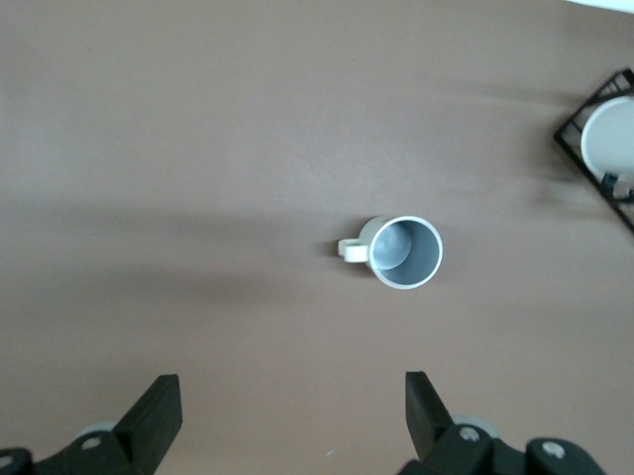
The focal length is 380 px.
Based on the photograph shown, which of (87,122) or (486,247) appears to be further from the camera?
(486,247)

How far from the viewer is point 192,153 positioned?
48.2 centimetres

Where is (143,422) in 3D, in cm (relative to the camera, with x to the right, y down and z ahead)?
(-5.5, 5.7, 11.8)

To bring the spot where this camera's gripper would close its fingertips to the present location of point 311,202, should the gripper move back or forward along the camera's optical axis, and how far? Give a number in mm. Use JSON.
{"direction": "forward", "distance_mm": 339}

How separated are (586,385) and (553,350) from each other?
0.267 feet

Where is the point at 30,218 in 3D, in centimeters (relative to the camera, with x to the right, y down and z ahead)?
(-36.3, -2.6, 47.6)

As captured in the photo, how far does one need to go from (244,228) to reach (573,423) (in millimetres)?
571

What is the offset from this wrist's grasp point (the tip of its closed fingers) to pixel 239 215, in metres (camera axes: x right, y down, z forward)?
(-0.093, -0.091, 0.333)

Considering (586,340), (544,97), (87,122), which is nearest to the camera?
(87,122)

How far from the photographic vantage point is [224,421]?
20.92 inches

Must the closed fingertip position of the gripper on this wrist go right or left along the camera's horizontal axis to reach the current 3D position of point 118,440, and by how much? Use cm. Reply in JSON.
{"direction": "left", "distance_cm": 4.7}

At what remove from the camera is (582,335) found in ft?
1.839

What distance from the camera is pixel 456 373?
1.809 ft

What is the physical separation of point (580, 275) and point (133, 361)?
63.6cm

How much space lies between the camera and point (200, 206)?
0.492 m

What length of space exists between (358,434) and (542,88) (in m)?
0.544

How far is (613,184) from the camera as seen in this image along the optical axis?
1.465 feet

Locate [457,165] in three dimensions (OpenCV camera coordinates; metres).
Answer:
(0.184, -0.098, 0.512)

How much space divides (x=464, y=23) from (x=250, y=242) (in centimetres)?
39.6

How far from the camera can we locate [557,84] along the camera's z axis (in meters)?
0.509

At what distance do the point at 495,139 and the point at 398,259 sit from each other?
208mm

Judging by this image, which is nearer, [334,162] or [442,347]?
[334,162]

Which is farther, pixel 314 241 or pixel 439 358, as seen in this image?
pixel 439 358

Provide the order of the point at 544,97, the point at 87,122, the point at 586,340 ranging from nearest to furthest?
the point at 87,122, the point at 544,97, the point at 586,340

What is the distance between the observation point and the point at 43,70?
45.6 centimetres

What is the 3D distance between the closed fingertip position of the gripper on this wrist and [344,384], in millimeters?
405

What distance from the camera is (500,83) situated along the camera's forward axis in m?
0.502
